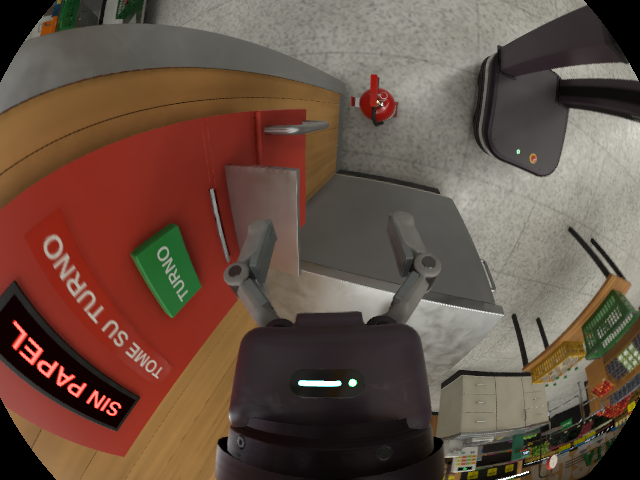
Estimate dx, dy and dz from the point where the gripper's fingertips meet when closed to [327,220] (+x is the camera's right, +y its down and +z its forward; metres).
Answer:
(0.020, -0.060, 0.616)

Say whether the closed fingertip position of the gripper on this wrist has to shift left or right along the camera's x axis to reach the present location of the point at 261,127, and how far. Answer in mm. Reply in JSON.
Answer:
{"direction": "left", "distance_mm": 72}

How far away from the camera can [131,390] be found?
102mm

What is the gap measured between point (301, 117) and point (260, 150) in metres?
0.12

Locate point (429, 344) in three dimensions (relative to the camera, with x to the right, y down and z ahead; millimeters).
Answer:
(327, 312, 532)

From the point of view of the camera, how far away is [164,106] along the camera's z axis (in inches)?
8.16

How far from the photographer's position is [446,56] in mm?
685

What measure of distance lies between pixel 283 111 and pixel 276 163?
0.07m

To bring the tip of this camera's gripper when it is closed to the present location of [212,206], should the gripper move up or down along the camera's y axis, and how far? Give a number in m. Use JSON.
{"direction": "up", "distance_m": 0.025}

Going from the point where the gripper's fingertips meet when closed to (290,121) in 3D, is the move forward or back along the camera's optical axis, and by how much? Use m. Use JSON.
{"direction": "forward", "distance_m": 0.151}

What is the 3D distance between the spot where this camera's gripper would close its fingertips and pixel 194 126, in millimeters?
140

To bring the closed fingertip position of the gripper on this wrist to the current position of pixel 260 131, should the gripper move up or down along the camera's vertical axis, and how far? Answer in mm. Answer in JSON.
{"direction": "up", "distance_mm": 116}

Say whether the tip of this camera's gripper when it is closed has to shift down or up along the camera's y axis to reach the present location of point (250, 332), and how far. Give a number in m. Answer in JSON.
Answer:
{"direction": "down", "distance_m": 0.036}

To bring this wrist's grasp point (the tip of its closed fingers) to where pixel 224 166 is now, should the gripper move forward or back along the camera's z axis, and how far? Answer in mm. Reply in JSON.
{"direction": "forward", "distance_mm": 70}

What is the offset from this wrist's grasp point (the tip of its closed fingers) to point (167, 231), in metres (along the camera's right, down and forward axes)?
(-0.121, 0.001, 0.014)

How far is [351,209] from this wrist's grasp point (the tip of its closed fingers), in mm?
711

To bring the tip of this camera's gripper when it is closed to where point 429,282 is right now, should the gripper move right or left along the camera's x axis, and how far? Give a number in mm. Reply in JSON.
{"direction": "right", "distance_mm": 42}

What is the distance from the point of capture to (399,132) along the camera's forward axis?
1025mm

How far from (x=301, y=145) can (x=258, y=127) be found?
122 millimetres

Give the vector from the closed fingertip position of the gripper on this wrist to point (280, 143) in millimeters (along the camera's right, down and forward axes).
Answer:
(-59, -122, 144)
